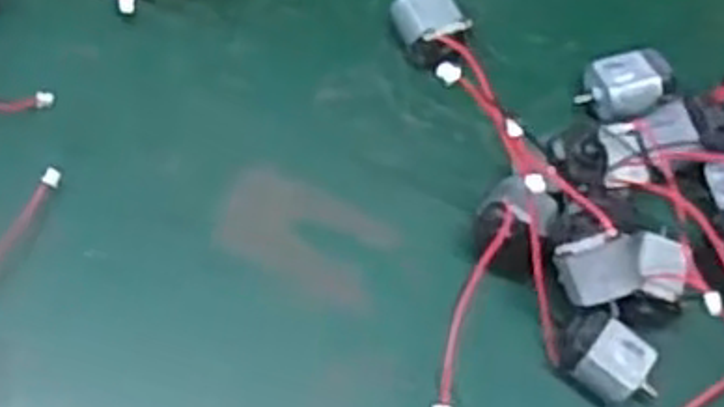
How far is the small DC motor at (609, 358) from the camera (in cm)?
32.0
